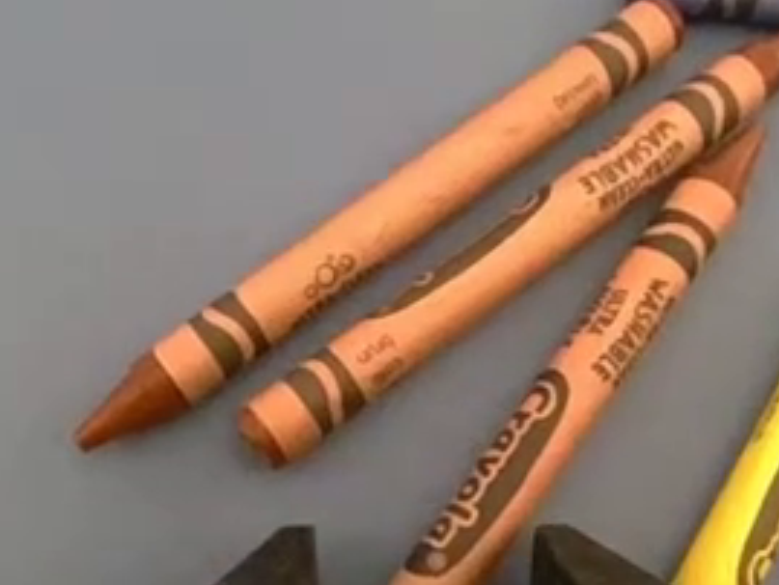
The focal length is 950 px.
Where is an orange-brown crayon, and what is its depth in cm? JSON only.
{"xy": [430, 189], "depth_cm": 11.3}
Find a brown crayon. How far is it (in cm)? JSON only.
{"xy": [453, 557], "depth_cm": 10.5}
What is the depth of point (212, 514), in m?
0.111
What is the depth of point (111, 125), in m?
0.120
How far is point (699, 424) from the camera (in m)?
0.114
